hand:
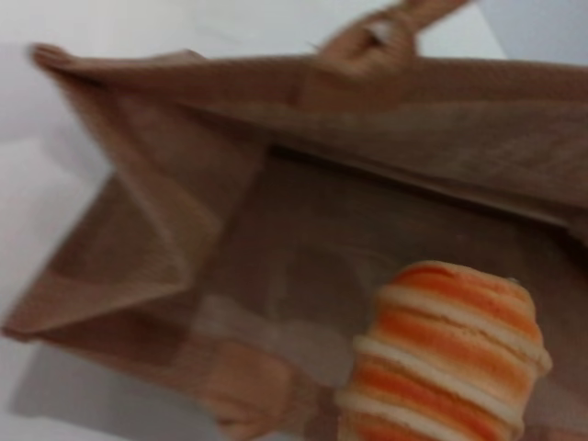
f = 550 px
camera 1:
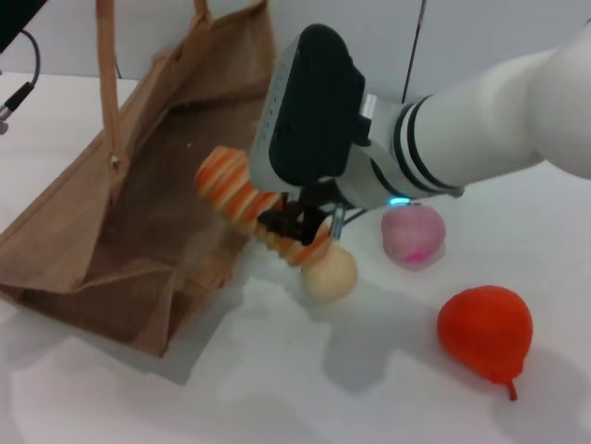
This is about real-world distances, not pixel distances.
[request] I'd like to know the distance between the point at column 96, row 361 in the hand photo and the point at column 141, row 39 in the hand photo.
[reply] Around 10.0 inches
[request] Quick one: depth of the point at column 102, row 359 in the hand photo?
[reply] Around 10.9 inches
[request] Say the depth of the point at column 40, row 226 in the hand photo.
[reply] Around 12.1 inches
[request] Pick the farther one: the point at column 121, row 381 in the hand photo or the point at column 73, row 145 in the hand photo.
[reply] The point at column 73, row 145 in the hand photo
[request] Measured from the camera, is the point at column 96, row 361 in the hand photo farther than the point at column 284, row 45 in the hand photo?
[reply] No
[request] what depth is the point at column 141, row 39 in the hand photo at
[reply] Around 16.6 inches
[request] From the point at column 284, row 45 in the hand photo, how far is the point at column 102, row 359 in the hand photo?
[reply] Around 12.1 inches
